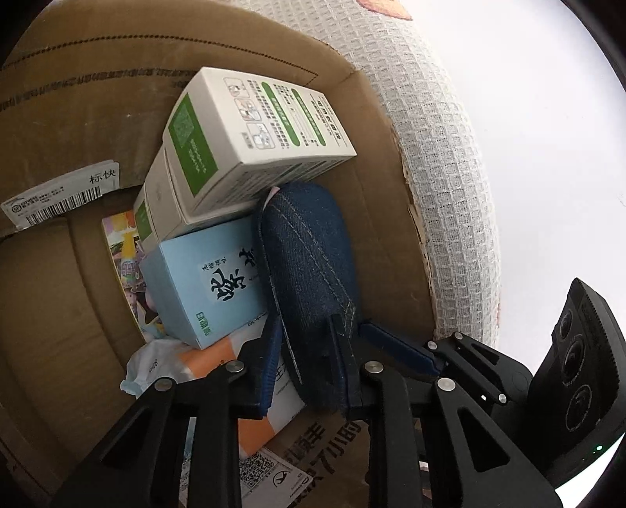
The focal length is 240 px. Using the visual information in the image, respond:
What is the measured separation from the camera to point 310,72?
0.366 ft

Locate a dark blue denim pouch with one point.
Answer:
(308, 249)

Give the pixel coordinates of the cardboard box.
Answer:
[78,118]

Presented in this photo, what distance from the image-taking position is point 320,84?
127 mm

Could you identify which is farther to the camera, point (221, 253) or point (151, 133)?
point (221, 253)

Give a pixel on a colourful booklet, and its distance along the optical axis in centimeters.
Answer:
(124, 254), 15.8 centimeters

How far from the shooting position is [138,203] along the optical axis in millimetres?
149

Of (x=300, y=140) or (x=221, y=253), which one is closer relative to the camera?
(x=300, y=140)

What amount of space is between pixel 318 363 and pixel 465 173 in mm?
159

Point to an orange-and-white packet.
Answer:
(254, 425)

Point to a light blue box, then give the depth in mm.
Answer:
[203,285], 135 mm

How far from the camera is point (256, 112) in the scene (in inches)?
3.47

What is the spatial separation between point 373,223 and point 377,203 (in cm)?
1.5

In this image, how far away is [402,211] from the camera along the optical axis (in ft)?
0.497

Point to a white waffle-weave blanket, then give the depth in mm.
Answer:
(442, 175), 138 mm

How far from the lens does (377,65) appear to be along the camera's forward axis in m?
0.119

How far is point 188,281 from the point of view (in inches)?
5.07

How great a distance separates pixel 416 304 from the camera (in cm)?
16.4

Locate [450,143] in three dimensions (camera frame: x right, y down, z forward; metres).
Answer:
(0.095, -0.080, 0.129)

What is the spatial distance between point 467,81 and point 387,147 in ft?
0.439

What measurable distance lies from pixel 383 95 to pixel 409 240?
0.103 metres

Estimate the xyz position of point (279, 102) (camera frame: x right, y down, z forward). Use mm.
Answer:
(-15, -78, 100)

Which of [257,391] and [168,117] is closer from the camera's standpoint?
[257,391]
